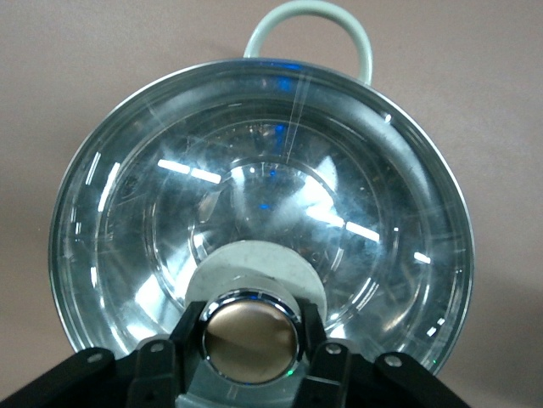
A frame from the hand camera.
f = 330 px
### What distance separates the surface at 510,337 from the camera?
Roughly 33.8 cm

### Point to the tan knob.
252,341

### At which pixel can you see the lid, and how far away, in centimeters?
255,188, 22.5 cm

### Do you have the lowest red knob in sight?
No

